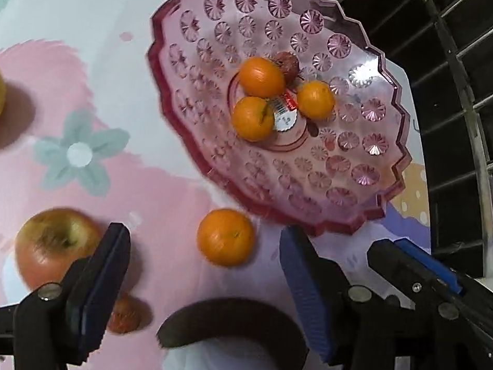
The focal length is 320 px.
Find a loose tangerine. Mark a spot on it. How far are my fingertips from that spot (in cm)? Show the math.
Where the fingertips would meet: pixel (200, 233), depth ≈ 13.1 cm
Loose tangerine: pixel (226, 237), depth ≈ 22.6 cm
Forward = object depth − fingertip depth = 22.6 − 13.1 = 9.5 cm
Right of the fingertips ≈ 1.9 cm
Down from the fingertips ≈ 2.9 cm
Total distance = √(forward² + right² + down²) = √(9.5² + 1.9² + 2.9²) = 10.1 cm
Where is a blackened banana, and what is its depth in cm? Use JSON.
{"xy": [239, 323], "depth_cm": 22.7}
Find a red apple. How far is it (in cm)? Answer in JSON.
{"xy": [55, 249], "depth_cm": 16.8}
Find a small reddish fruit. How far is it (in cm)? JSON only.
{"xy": [128, 315], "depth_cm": 19.3}
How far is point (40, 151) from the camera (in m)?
0.235
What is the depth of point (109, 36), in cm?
29.2
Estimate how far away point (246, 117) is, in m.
0.266
